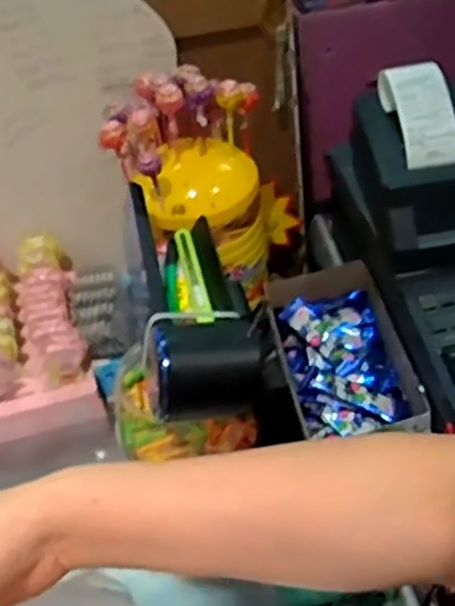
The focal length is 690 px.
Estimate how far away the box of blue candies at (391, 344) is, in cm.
76.5
